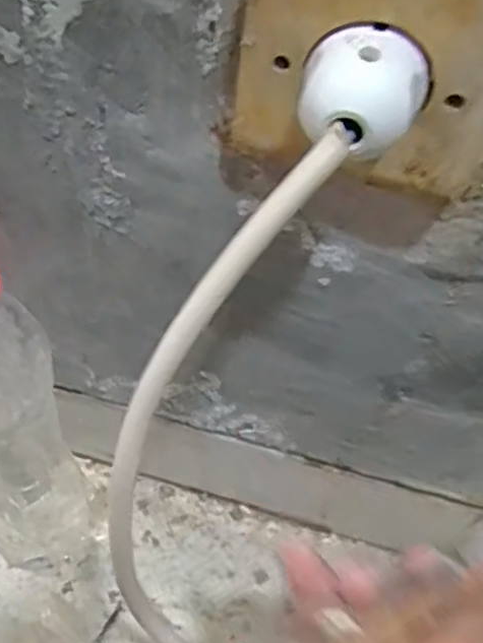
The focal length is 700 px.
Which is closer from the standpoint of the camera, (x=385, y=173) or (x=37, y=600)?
(x=385, y=173)

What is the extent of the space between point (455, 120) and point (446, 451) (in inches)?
8.46

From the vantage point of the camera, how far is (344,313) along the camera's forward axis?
1.013ft

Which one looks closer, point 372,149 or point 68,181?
point 372,149

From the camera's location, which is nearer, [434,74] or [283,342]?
[434,74]

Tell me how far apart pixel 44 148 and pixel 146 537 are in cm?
29.8

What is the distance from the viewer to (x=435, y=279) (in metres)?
0.28

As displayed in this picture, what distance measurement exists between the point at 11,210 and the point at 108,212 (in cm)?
5.4

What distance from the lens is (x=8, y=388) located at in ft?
1.12

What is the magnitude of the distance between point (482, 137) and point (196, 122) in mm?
97

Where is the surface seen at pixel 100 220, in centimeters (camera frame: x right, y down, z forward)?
(-6.2, -4.4, 29.9)

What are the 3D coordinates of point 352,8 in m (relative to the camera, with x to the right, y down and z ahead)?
(0.031, -0.088, 0.192)

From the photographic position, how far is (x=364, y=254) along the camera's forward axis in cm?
27.7

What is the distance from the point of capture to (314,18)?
196 mm

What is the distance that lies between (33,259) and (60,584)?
0.761 feet

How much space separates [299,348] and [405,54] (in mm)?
170

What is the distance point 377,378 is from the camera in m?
0.34

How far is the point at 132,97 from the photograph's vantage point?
24.6cm

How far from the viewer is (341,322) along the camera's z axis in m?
0.32

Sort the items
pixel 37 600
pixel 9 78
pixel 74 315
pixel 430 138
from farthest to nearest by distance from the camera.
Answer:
pixel 37 600 > pixel 74 315 > pixel 9 78 > pixel 430 138

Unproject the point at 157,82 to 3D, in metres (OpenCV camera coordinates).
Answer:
(-0.030, -0.085, 0.240)

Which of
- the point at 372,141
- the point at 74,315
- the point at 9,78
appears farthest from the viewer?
the point at 74,315

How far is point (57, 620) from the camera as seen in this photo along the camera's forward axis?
438 mm
